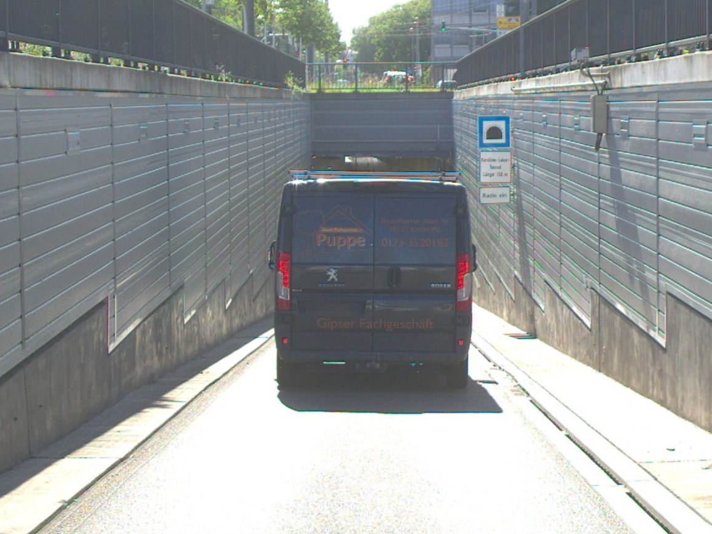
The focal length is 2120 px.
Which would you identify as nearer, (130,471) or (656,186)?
(130,471)

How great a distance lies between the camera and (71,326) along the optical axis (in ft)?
50.0

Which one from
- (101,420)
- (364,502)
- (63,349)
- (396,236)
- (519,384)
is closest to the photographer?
(364,502)

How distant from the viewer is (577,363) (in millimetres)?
27299

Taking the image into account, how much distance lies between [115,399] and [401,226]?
4365 mm

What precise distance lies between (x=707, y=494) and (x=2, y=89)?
196 inches

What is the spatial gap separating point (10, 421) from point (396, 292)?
8.45m

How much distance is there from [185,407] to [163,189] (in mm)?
2947

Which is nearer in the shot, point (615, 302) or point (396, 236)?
point (396, 236)

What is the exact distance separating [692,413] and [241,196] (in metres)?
15.7

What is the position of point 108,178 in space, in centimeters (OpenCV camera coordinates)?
(-204, -72, 1742)

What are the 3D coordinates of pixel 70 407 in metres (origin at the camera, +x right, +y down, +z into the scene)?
(-2.05, 1.00, 15.24)

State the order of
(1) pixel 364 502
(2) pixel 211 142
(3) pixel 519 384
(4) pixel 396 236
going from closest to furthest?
(1) pixel 364 502 < (4) pixel 396 236 < (3) pixel 519 384 < (2) pixel 211 142

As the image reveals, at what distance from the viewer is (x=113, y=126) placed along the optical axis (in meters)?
17.7

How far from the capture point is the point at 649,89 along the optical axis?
21104 millimetres

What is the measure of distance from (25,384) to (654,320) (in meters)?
8.48

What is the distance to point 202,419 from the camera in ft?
59.8

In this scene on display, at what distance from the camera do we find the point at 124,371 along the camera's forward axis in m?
18.5

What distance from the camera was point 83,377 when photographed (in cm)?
1592

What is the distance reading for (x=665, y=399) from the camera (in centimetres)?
1969

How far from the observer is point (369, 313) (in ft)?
68.1

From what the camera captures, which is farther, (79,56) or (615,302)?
(615,302)

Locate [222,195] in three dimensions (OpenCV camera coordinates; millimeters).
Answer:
(-1813, -971, 28774)
